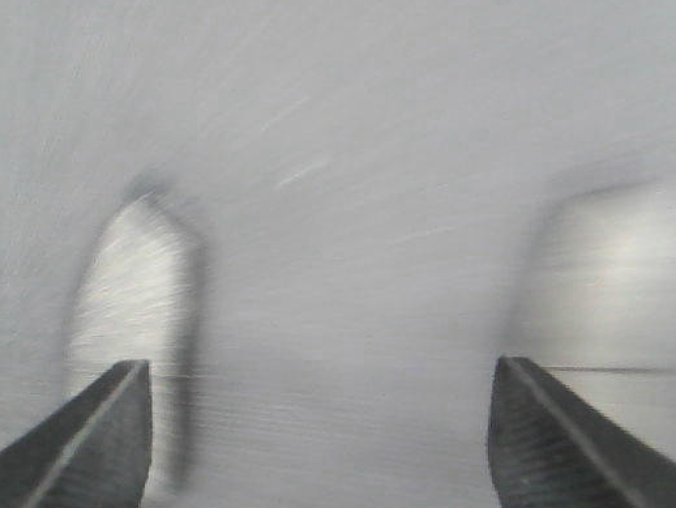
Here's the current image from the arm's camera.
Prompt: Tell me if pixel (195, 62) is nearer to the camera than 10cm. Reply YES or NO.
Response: NO

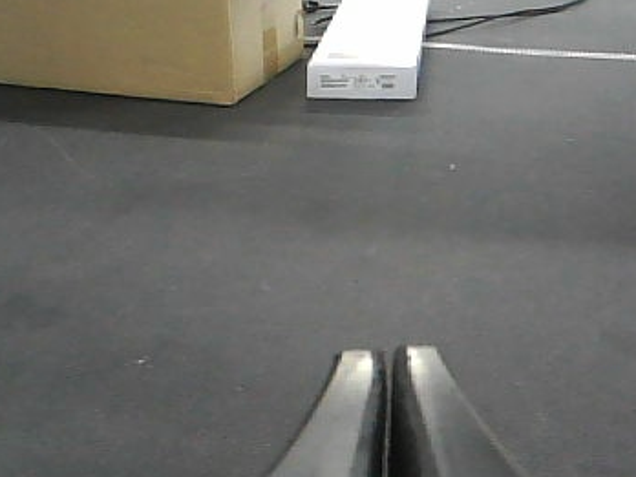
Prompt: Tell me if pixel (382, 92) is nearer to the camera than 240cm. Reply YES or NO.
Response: YES

